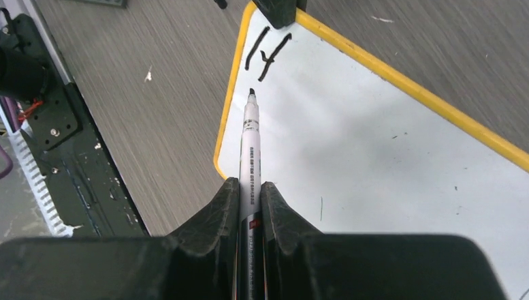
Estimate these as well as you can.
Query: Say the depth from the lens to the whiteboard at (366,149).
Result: ~19.8 centimeters
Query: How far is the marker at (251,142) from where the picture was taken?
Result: ~14.3 centimeters
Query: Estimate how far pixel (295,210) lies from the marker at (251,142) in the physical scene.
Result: ~16.4 centimeters
